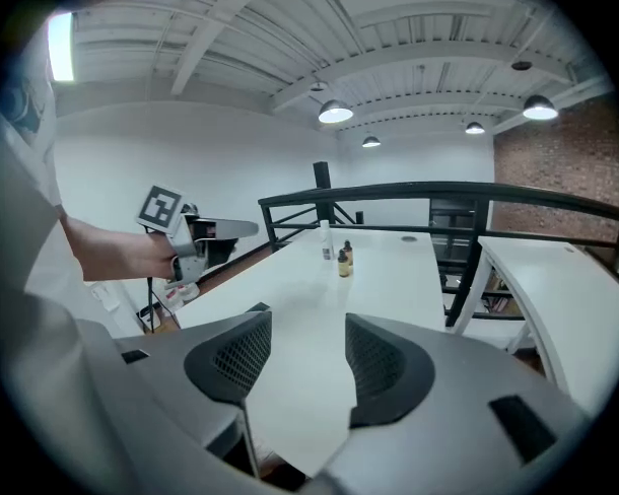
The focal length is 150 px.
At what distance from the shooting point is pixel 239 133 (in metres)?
2.116

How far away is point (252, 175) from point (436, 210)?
6080 millimetres

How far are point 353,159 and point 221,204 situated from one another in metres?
5.112

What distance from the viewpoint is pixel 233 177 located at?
2.239m

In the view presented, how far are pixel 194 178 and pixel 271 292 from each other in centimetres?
231.7

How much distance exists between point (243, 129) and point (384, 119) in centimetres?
472.2

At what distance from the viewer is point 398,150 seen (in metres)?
4.243

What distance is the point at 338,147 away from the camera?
4.979 m

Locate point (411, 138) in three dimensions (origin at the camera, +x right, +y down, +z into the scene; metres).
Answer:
(3.440, -3.622, 3.826)

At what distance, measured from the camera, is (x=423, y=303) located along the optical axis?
277 millimetres

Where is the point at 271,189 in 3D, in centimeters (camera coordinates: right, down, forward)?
(-77.2, -117.3, 290.4)

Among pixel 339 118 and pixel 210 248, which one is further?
pixel 339 118

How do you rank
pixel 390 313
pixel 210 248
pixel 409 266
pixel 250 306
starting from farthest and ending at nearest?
pixel 409 266
pixel 250 306
pixel 390 313
pixel 210 248

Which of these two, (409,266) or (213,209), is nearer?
(409,266)

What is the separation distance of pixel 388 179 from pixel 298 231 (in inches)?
193.90

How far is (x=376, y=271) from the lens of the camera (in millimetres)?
426

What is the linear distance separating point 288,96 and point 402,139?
4.151 m

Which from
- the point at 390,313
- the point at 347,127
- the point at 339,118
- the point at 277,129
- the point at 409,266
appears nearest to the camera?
the point at 390,313

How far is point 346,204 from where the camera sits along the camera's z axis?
18.821ft

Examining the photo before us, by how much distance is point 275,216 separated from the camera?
2994mm

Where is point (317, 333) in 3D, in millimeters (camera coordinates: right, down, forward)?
(14, 167, 277)

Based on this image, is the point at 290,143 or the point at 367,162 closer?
the point at 290,143

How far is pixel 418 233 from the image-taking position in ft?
1.966
